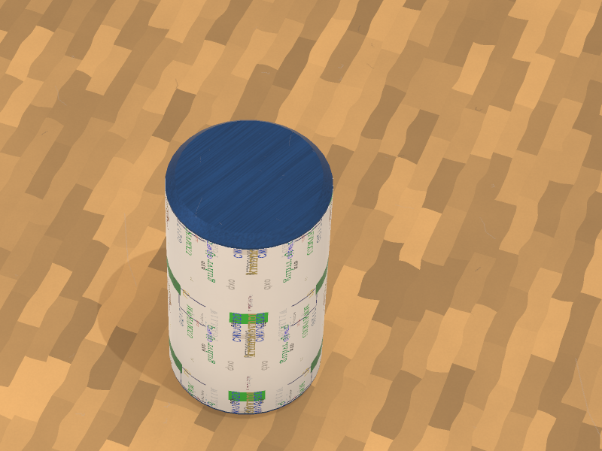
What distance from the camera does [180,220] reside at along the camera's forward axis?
0.795m

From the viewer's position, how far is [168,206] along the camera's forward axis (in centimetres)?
80.3

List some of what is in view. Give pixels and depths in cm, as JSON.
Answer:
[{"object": "can", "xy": [247, 264], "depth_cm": 79.5}]

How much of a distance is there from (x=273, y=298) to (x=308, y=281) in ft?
0.055

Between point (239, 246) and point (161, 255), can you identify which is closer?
point (239, 246)

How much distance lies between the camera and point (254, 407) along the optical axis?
2.860 ft

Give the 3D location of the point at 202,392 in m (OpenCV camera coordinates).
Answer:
(-0.042, 0.071, 0.872)

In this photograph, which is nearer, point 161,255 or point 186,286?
point 186,286

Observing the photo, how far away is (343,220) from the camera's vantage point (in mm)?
950

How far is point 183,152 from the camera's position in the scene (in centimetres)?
81.1

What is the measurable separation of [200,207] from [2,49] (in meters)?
0.255

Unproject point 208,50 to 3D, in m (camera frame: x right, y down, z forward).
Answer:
(-0.046, -0.086, 1.015)

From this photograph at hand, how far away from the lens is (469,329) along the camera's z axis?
91.3 centimetres

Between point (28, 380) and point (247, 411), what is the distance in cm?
9.6

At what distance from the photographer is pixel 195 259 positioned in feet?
2.638

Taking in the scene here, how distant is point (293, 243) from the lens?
79.3cm

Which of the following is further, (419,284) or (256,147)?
(419,284)
